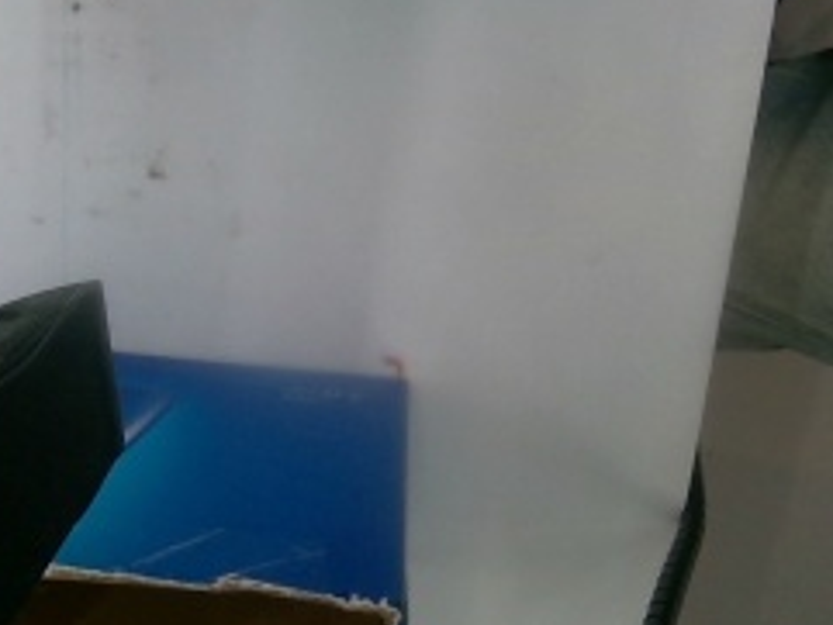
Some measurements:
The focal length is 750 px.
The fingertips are 8.6in off the tabletop.
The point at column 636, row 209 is 0.0in above the tabletop.
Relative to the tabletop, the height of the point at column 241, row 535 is 5.4in.
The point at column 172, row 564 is 6.0in above the tabletop.
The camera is 12.9in above the tabletop.
